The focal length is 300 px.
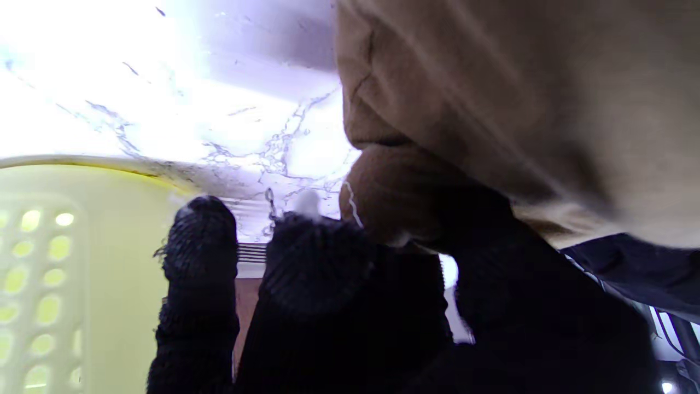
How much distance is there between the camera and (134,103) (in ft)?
0.504

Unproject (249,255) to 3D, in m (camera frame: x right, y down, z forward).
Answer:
(-0.160, 0.095, 0.520)

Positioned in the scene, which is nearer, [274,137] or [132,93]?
[132,93]

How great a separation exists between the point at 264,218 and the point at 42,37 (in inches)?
10.89

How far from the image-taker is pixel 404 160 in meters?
0.080

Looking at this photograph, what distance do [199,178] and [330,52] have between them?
16.3cm

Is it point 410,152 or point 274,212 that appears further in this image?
point 274,212

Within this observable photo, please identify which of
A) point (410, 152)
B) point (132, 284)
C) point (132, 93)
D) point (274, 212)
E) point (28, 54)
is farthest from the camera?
point (274, 212)

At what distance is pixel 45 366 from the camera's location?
5.88 inches

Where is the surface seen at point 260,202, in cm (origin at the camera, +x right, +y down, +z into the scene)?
(-8.6, 0.1, 31.7)

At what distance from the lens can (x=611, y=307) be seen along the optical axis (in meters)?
0.054

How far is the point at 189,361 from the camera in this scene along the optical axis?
0.087m

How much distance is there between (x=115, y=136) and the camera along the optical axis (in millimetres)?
178

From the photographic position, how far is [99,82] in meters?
0.138

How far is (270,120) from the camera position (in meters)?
0.183

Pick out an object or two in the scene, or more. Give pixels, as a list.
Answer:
- brown cloth [519, 81]

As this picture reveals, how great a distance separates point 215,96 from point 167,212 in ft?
0.388
